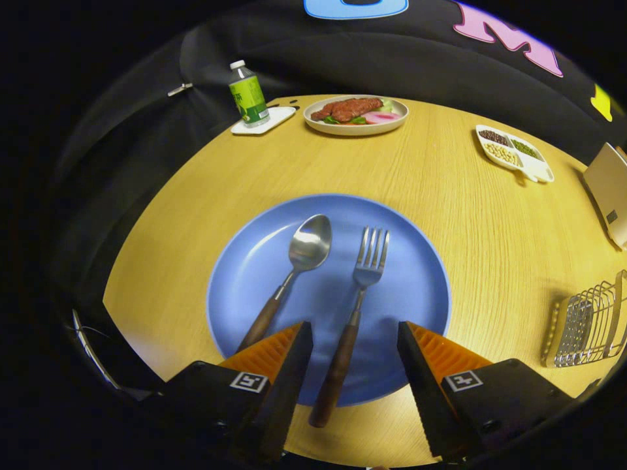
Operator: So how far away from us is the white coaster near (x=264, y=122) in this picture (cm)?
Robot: 43.2 cm.
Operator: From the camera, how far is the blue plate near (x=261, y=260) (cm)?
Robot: 20.9 cm.
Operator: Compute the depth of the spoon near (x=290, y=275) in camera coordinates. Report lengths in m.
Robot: 0.192 m.
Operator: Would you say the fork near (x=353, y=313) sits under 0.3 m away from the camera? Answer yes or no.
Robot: Yes.
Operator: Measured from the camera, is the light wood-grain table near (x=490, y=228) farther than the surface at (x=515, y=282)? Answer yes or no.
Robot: Yes.
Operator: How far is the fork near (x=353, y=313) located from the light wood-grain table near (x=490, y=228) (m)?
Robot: 0.186 m.
